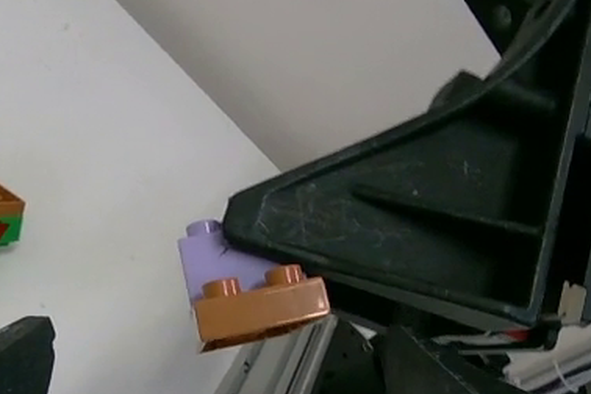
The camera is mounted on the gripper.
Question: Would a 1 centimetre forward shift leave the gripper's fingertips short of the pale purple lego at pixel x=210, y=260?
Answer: yes

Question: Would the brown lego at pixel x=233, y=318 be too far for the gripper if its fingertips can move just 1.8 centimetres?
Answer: no

